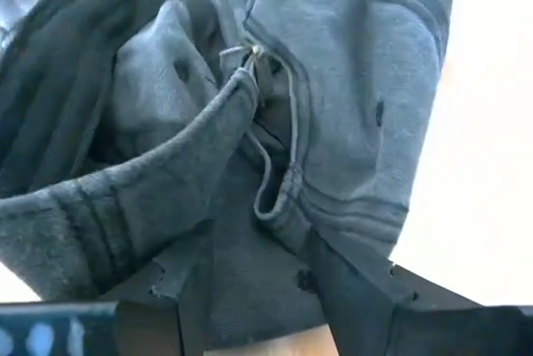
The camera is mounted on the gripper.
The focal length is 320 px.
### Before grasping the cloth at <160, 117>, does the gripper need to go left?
yes

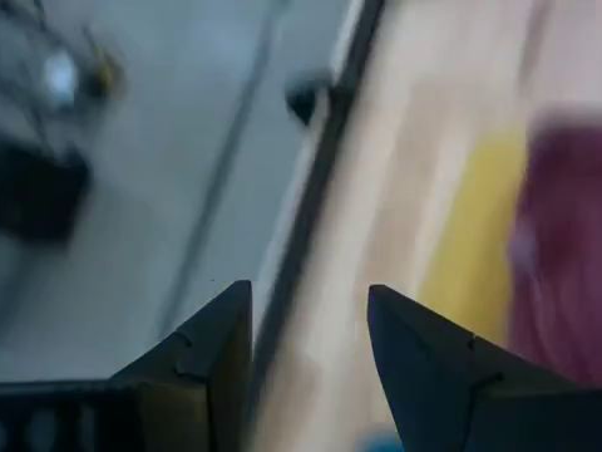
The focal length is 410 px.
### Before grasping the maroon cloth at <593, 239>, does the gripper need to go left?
no

